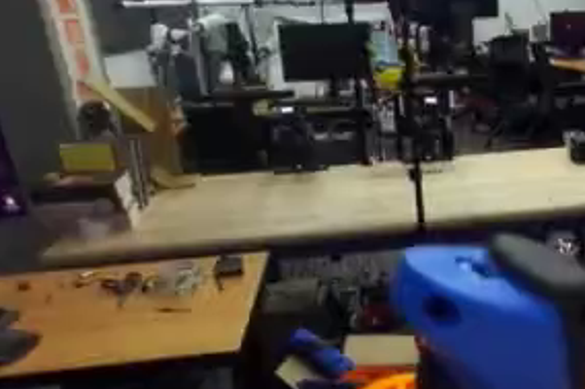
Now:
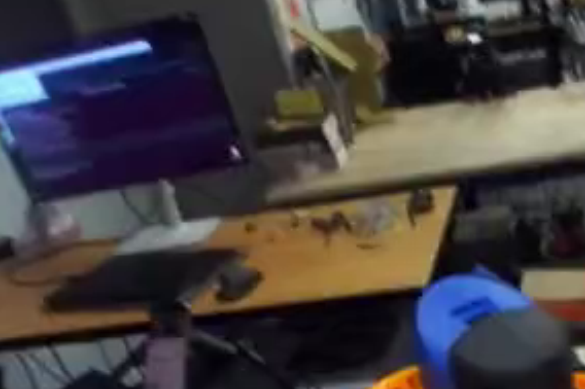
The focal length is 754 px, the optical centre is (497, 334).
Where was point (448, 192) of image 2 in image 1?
[259, 257]
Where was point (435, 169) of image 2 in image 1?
[242, 235]
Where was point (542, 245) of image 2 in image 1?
[352, 318]
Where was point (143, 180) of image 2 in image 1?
out of view
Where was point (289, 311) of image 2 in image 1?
[71, 378]
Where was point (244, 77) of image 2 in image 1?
[18, 127]
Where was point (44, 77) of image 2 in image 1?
out of view
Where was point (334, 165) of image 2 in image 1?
[126, 226]
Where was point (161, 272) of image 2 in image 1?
out of view
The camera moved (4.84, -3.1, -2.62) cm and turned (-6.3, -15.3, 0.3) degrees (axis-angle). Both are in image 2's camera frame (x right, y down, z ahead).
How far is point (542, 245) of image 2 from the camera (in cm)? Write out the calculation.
In image 1: (352, 318)
Lens distortion: small
With the camera's turn undone = (352, 318) rotated by (6.3, 15.3, -0.3) degrees = (555, 235)
Disparity in x = 555 - 542 = 13 px
Pixels from centre = 555 - 497 = 58 px
Depth = (focal length * move right - pixels from centre * move ahead) / disparity = (754 * 4.84 - 58 * (-2.62)) / 13 = (3649.36 - (-151.96)) / 13 = 3801.32 / 13 = 292.4 cm
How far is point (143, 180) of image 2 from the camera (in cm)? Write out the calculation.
In image 1: out of view, so can't triangulate
Depth: about 199.5 cm
